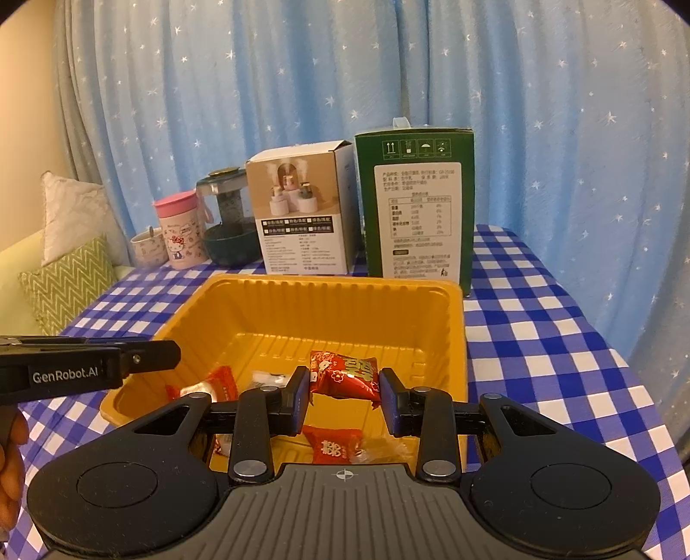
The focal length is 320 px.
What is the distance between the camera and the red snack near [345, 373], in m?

0.139

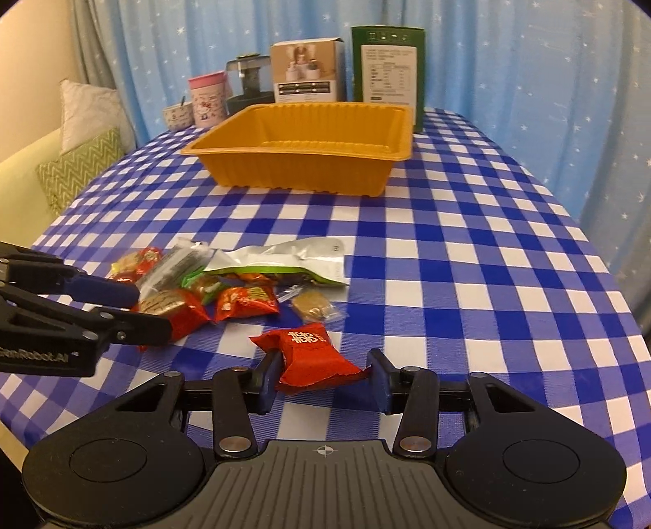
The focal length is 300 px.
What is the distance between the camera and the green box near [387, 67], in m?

0.444

